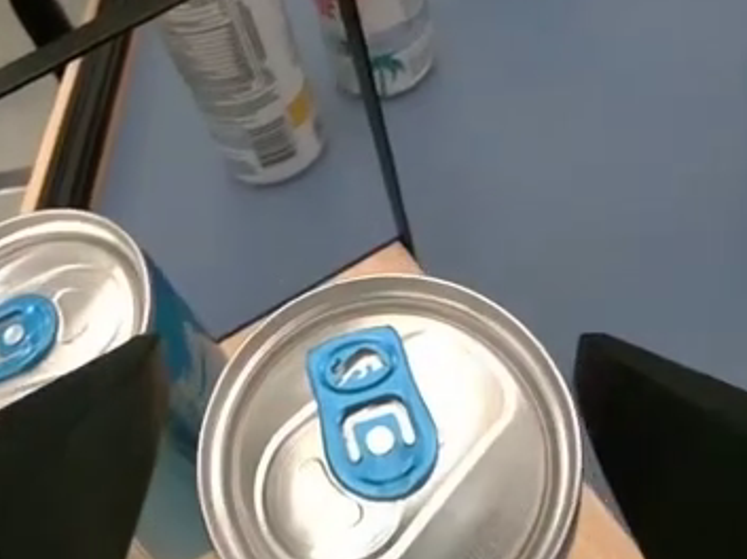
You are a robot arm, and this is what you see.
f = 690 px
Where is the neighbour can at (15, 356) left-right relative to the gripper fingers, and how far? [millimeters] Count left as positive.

+62

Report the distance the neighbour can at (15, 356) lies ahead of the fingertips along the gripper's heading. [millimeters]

11

